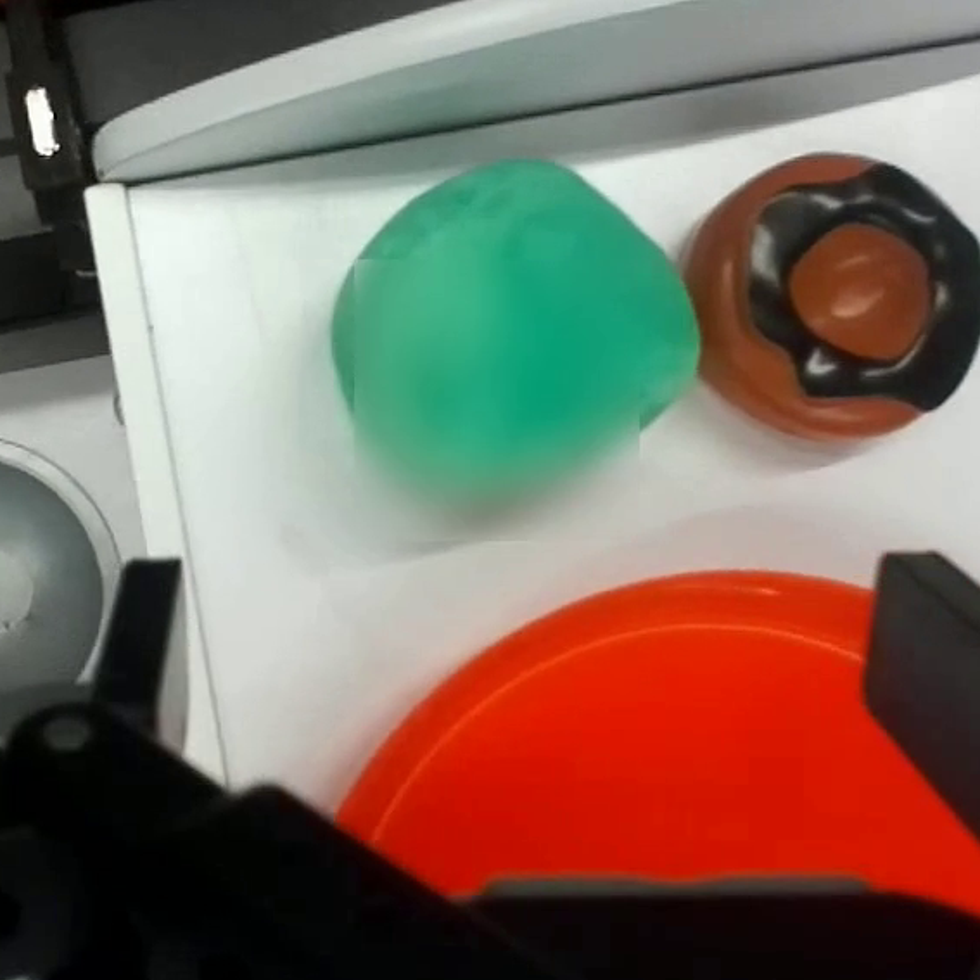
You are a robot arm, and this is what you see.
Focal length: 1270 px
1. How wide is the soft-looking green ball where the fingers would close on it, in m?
0.063 m
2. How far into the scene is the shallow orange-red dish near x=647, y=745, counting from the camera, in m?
0.270 m
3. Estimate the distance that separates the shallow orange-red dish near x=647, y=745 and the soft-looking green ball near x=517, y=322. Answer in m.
0.105 m
